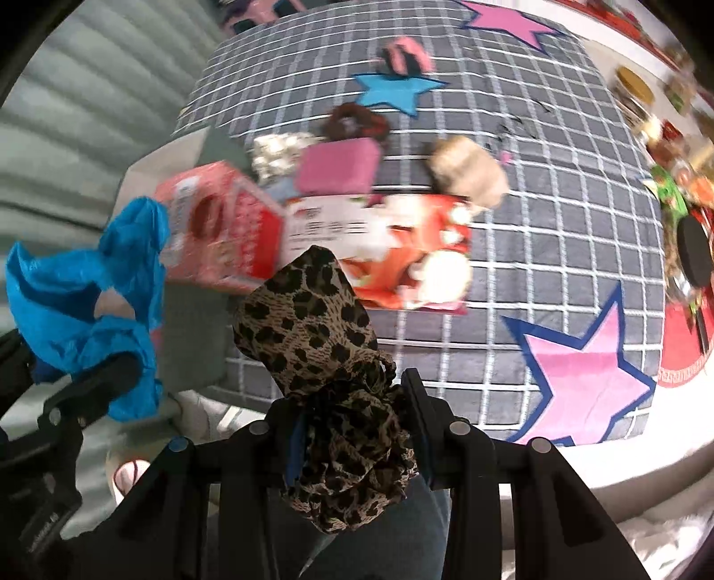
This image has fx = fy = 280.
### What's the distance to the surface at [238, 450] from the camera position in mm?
65 mm

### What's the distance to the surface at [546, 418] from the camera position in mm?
200 mm

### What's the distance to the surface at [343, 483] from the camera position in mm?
84 mm

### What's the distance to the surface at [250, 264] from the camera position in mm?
177 mm

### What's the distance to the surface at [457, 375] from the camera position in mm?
232 mm

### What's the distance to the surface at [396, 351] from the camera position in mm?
250 mm

